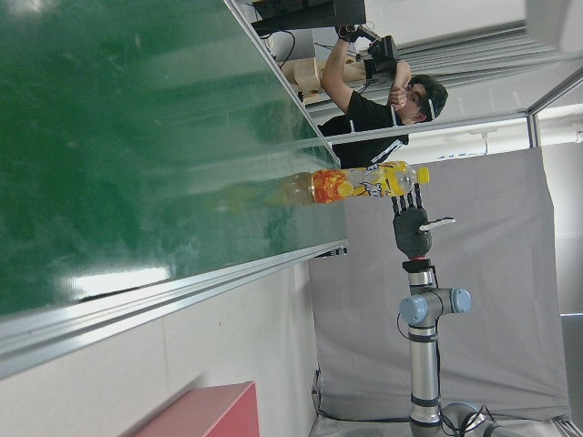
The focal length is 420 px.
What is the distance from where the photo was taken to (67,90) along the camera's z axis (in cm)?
17.6

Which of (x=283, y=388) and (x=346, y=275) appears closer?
(x=283, y=388)

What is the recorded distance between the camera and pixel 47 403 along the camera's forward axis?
1.322 ft

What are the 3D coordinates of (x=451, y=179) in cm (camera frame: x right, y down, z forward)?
(60.6, -14.7, 161.0)

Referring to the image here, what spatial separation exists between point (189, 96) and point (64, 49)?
4.86 inches

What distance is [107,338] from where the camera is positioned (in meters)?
0.188

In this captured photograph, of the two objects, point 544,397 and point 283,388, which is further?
point 544,397

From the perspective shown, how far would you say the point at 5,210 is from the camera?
0.142m

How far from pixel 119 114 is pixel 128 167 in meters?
0.027

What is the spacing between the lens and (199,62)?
1.061ft

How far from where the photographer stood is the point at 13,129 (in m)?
0.148

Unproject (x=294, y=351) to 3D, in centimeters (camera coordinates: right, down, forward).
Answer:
(0.5, 42.9, 134.7)

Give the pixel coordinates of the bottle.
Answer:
[360,183]

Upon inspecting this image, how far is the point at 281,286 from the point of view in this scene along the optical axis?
50.25 inches

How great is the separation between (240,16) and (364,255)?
1.321m

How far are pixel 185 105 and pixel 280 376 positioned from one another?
3.302ft

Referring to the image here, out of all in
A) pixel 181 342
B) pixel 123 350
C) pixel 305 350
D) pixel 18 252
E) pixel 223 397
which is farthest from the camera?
pixel 305 350

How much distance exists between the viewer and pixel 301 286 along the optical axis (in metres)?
1.564
